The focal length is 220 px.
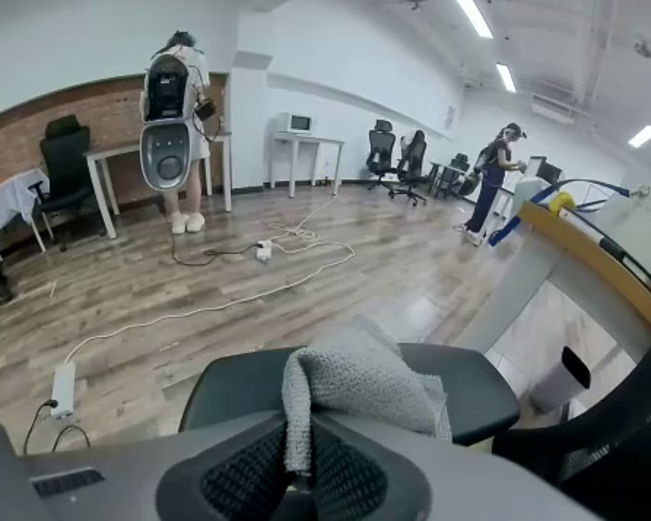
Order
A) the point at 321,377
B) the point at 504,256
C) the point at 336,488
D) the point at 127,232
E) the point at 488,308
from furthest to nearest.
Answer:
the point at 504,256 > the point at 127,232 > the point at 488,308 > the point at 321,377 > the point at 336,488

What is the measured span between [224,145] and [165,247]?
103.7 cm

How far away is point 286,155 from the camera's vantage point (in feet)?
9.730

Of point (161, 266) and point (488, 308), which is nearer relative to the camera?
point (488, 308)

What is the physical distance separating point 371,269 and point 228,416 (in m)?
1.500

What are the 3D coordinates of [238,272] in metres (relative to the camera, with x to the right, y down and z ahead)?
(-0.524, 0.061, 1.268)

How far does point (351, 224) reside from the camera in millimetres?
2276

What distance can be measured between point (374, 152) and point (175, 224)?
328.7 cm

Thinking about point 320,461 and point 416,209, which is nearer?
point 320,461

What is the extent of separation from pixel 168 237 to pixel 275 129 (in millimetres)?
1942

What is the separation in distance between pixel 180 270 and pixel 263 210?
47.61 inches

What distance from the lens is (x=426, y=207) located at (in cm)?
366.5

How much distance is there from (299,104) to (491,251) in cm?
303.1

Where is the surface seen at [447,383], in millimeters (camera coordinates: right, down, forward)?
(90, 83, 132)

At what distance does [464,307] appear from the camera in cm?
133.9

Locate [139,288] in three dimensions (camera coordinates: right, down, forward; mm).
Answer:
(-1057, 119, 996)

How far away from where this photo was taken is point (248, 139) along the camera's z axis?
2471 mm

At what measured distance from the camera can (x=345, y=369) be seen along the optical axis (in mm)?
97

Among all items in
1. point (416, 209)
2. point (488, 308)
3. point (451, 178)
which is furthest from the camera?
point (451, 178)

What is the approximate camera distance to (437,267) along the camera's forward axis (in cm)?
176.8

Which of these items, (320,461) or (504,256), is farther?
(504,256)

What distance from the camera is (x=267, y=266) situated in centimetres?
137.0

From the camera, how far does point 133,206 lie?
201.1 cm
